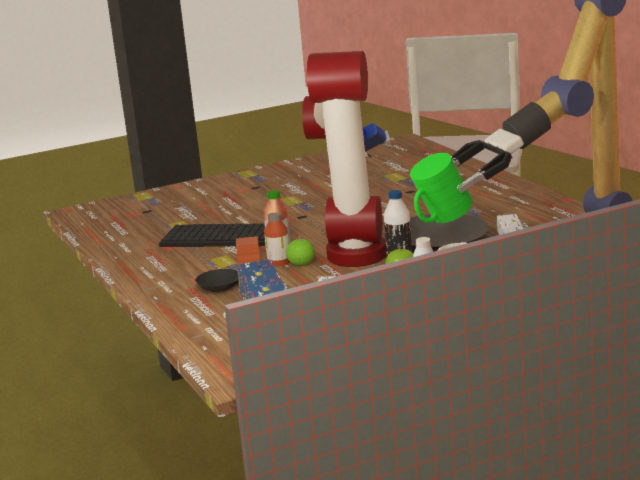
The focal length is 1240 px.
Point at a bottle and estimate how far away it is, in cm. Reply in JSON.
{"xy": [276, 240], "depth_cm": 284.7}
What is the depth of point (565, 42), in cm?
584.5
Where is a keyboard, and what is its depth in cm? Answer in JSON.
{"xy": [212, 235], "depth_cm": 306.2}
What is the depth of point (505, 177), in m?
3.35
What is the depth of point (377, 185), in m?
3.38
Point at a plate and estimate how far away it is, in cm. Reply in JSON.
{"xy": [448, 231], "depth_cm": 297.8}
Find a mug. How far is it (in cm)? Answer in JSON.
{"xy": [439, 189], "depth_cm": 241.2}
